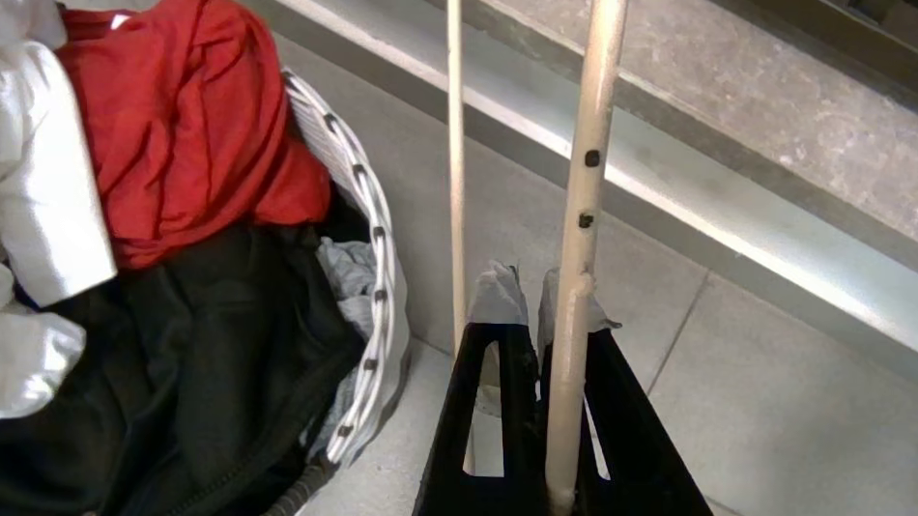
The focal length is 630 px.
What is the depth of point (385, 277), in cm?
34.4
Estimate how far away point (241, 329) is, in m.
0.350
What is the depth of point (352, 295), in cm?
41.6
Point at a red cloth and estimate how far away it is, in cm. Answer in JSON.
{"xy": [207, 163], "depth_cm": 34.2}
